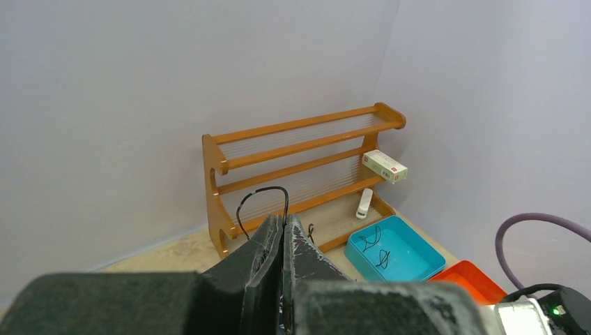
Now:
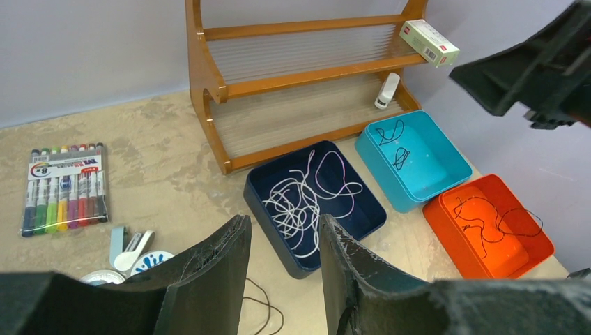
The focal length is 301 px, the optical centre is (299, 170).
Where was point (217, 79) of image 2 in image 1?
[228, 222]
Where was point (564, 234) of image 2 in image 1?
hidden
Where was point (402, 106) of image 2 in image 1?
[380, 213]
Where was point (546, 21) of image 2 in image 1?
[462, 140]
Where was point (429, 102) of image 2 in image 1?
[403, 205]
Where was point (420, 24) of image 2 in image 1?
[375, 153]
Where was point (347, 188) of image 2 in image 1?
hidden
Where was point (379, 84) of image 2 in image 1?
[358, 198]
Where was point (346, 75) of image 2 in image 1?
[323, 202]
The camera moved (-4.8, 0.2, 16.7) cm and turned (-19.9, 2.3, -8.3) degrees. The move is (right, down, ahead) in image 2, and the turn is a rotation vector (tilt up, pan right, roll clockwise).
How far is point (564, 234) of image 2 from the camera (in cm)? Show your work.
Same point in image 1: hidden, so can't triangulate
Estimated depth ≈ 64.5 cm
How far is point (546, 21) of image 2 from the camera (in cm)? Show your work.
Same point in image 1: (462, 140)
Lens distortion: small
Without the rotation = (462, 140) rotated by (19.9, -2.3, 8.3) degrees = (470, 54)
Disparity in x = 470 − 546 = -76 px
Pixels from centre = 470 − 299 = 171 px
Depth = (focal length × move right − pixels from centre × move ahead) ÷ disparity = (301 × (-4.8) − 171 × 16.7) ÷ (-76) = (-1444.8 − 2855.7) ÷ (-76) = -4300.5 ÷ (-76) = 56.6 cm
